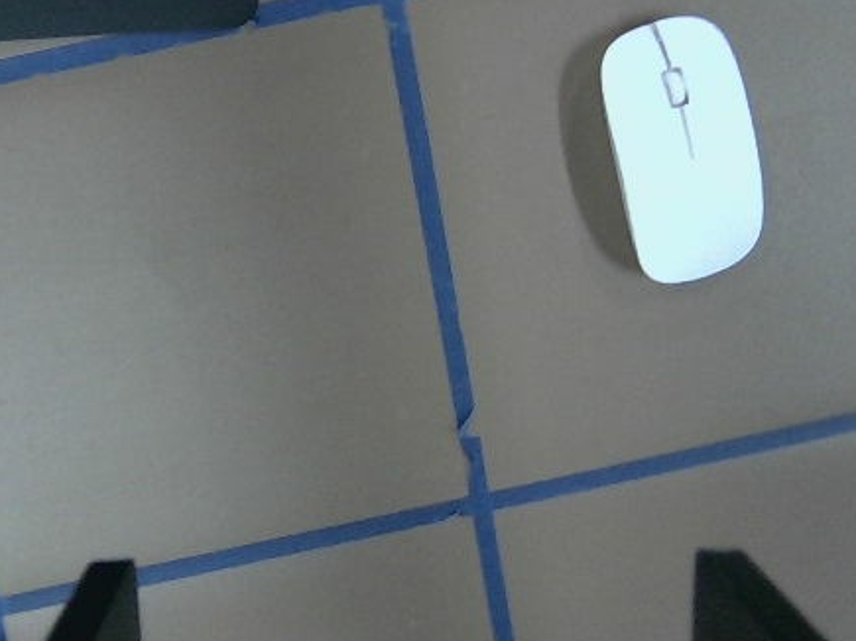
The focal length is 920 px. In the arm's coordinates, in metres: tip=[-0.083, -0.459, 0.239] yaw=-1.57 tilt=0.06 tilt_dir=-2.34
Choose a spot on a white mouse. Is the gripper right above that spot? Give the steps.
White mouse: pixel (677, 107)
Going straight down, the gripper lands at: (345, 289)
Error right in the picture ≈ 0.137 m
Error up in the picture ≈ 0.078 m
Picture right, in the arm's axes = (cos(yaw), sin(yaw)) = (cos(-1.57), sin(-1.57)) = (0.001, -1.000)
Picture up, in the arm's axes = (-sin(yaw), cos(yaw)) = (1.000, 0.001)
Move = error right × picture right + error up × picture up = 0.137 × (0.001, -1.000) + 0.078 × (1.000, 0.001) = (0.078, -0.137) m
Goal = tip + move = (-0.083, -0.459) + (0.078, -0.137) = (-0.005, -0.596) m
Length of the move = √(0.078² + (-0.137)²) = 0.158 m
Lined up (within 0.02 m)? 0.158 ≥ 0.02, so no
